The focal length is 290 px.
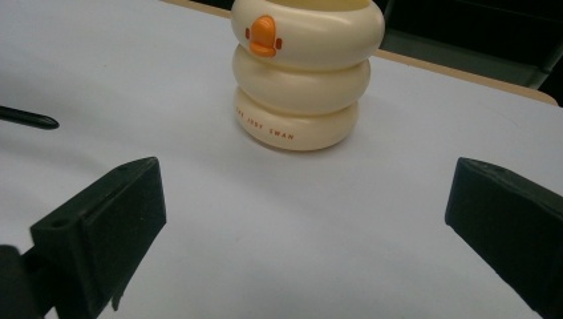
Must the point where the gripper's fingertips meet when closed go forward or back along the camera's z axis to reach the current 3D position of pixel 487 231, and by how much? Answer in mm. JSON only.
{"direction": "back", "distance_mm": 36}

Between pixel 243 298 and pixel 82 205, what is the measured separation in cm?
9.9

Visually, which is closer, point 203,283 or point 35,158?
point 203,283

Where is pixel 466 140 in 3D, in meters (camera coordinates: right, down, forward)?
(0.162, -0.017, 0.251)

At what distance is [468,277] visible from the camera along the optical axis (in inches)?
6.13

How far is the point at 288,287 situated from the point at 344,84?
0.125 metres

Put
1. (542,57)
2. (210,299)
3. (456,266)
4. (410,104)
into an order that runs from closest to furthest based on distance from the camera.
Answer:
(210,299), (456,266), (410,104), (542,57)

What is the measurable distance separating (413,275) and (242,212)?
0.102m

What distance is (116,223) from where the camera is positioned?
0.066 m

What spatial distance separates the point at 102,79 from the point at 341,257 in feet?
0.900

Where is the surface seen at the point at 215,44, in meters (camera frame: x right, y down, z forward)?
(-0.084, -0.147, 0.370)

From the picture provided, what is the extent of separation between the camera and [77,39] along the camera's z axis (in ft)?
1.125

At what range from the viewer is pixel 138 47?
1.125ft

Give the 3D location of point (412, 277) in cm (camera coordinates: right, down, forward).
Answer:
(7.0, 6.3, 15.3)

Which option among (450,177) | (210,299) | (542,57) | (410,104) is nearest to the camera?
(210,299)

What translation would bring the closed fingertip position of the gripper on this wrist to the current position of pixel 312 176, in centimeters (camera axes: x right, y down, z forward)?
(1.3, 0.5, 9.1)

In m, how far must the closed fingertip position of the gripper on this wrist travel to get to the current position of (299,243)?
0.065

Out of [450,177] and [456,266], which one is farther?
[450,177]

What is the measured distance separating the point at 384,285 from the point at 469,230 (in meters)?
0.079

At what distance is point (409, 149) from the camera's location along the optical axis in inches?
9.24

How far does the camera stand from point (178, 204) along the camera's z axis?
177 mm

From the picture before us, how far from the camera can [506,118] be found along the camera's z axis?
28.6cm

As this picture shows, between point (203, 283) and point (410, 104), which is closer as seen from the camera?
point (203, 283)

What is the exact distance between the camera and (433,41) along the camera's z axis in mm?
1436

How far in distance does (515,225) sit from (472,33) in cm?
164.1

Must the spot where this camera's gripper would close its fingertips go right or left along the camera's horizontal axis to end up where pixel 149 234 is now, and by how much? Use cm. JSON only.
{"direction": "left", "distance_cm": 4.5}

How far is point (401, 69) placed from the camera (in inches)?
14.01
